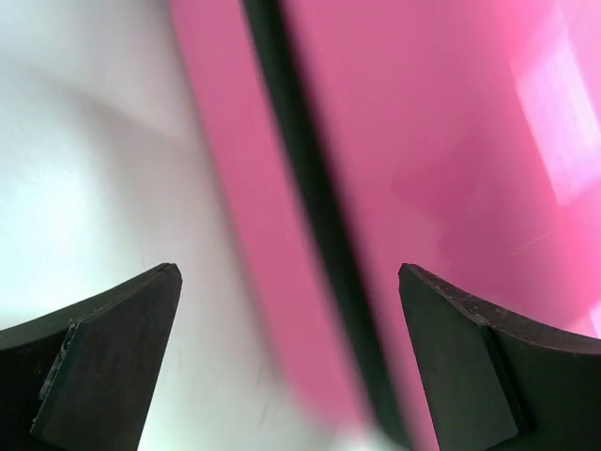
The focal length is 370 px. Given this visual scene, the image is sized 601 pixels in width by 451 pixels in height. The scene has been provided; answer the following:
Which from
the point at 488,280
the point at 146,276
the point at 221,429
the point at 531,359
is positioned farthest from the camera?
the point at 221,429

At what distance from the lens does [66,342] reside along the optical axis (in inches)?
3.13

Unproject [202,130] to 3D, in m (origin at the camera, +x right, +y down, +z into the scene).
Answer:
(-0.076, -0.075, 0.275)

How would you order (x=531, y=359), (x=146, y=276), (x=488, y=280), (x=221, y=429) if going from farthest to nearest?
(x=221, y=429), (x=488, y=280), (x=146, y=276), (x=531, y=359)

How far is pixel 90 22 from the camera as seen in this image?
22.4cm

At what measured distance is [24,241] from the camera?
189 mm

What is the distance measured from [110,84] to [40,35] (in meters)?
0.040

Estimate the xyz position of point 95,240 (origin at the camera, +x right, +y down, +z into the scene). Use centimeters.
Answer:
(-12.2, 0.5, 21.3)

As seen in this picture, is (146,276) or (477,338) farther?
(146,276)

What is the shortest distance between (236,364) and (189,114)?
0.189 meters

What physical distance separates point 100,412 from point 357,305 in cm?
13.1

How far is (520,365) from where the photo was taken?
0.067 meters

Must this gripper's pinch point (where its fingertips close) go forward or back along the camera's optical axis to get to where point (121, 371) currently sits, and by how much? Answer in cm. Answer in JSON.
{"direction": "back", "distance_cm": 4.6}

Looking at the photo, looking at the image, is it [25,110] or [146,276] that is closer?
[146,276]

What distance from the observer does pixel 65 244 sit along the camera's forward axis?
0.202 meters

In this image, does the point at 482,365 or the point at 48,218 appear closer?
the point at 482,365

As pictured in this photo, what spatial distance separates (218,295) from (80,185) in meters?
0.116

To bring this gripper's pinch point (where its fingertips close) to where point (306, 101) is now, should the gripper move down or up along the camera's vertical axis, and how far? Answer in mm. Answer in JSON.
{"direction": "up", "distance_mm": 83}

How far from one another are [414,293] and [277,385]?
0.212 m

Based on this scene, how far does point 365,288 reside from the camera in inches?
7.70

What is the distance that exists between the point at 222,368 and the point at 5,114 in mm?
202

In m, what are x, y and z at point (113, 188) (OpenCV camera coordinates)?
(-0.117, -0.026, 0.224)

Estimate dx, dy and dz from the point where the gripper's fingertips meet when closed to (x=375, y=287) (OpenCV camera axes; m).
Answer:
(0.044, 0.014, 0.046)

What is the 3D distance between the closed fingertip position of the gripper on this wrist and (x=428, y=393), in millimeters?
67

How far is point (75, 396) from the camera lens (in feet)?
0.272

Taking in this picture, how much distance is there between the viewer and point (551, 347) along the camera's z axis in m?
0.063

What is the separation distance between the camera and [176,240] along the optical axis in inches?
9.87
